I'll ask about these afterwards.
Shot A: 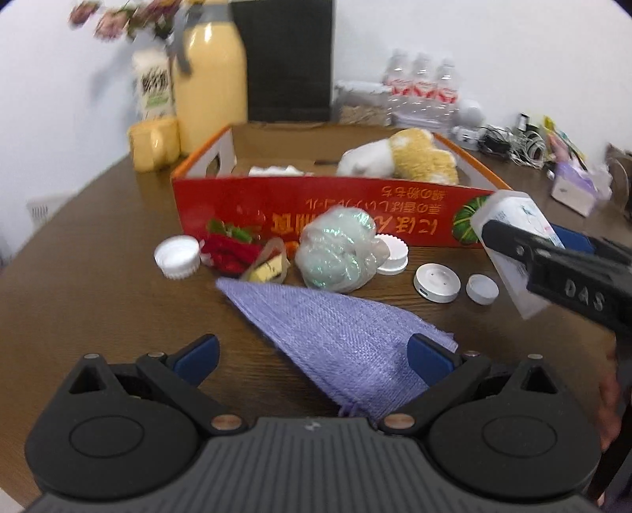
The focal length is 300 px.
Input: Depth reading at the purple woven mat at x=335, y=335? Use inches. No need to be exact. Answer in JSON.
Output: {"estimate_in": 6}
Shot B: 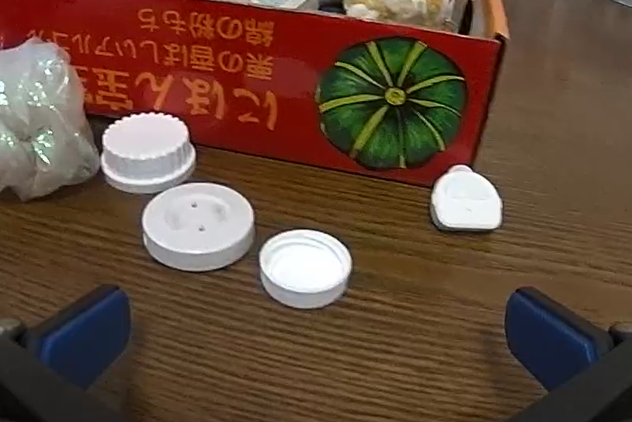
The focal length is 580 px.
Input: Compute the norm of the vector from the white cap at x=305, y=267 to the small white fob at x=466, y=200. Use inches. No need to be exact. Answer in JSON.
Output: {"estimate_in": 3}
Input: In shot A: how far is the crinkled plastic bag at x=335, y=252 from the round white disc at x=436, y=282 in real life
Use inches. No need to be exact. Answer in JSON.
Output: {"estimate_in": 4}
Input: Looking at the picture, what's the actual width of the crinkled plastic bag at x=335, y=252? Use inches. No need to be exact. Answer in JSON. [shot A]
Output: {"estimate_in": 2}
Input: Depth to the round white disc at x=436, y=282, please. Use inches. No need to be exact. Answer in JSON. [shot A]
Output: {"estimate_in": 9}
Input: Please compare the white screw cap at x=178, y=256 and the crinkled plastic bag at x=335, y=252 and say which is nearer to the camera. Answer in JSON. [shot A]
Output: {"estimate": "crinkled plastic bag"}
